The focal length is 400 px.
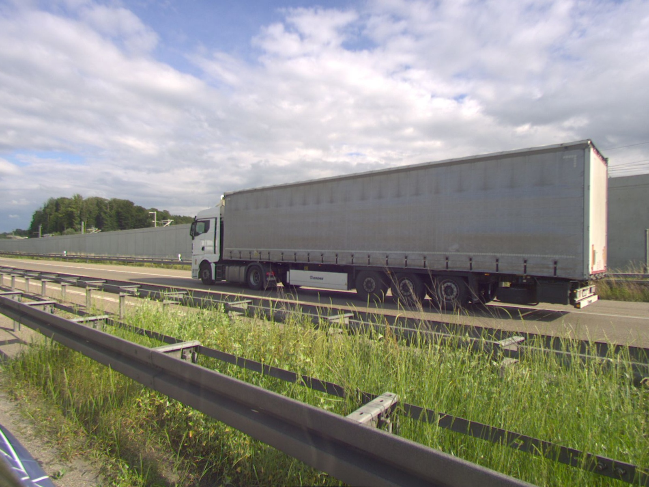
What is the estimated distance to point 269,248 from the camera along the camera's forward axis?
15.3 meters

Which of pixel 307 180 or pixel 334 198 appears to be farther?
pixel 307 180

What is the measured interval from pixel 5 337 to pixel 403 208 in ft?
30.7

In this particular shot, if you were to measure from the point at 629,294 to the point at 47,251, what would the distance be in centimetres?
8396

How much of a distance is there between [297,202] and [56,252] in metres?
71.1

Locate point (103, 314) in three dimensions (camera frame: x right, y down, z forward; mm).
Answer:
(-5149, 1601, 9477)

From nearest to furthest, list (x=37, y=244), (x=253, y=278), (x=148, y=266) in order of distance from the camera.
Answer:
(x=253, y=278), (x=148, y=266), (x=37, y=244)

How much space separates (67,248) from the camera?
2631 inches

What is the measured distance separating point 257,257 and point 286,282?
181 cm

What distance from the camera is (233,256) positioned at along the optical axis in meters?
17.1

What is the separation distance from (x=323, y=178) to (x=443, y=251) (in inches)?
195

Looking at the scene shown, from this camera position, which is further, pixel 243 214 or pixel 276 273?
pixel 243 214

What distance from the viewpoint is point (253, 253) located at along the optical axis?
17.0 meters

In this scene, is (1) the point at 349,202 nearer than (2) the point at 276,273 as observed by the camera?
Yes

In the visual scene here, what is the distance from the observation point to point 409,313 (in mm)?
10588

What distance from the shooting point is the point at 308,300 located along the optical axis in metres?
13.2

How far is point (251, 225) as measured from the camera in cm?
1665

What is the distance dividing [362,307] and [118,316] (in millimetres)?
6078

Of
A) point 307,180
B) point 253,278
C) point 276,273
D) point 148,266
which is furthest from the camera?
point 148,266

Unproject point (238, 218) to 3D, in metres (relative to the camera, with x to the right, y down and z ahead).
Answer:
(-3.60, -1.02, 17.01)

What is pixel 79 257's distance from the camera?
52813 mm

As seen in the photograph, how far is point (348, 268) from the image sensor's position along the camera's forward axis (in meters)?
13.7

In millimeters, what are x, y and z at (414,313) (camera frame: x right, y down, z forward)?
(2367, 1777, 10604)
